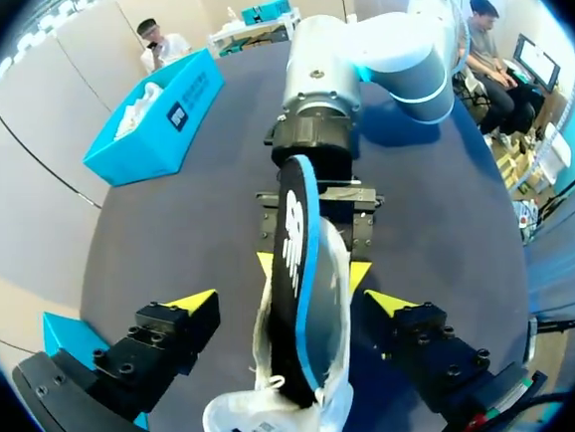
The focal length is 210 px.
ok so point <334, 88> and point <221, 339>, which one is further away from the camera in this shot
point <221, 339>
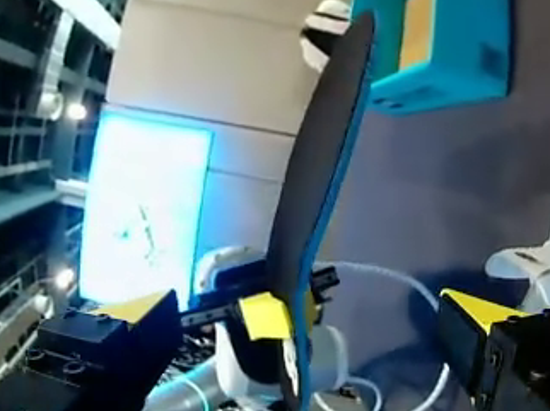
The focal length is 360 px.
ok so point <395, 0> and the insole @ <323, 147>, which one is further away from the camera in this shot
point <395, 0>
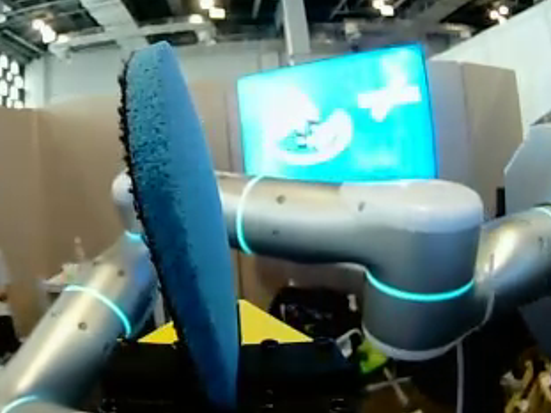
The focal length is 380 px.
ok so point <85, 167> and point <381, 167>, which one is further away from the camera in this shot
point <85, 167>
